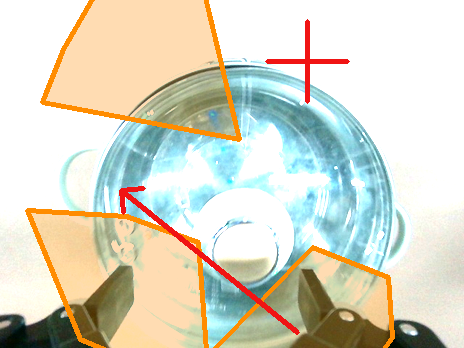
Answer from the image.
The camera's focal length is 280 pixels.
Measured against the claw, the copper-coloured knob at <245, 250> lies right.
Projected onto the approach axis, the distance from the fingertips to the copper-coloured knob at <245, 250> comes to 0.9 cm.
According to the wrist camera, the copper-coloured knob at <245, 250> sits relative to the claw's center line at 1.7 cm up.
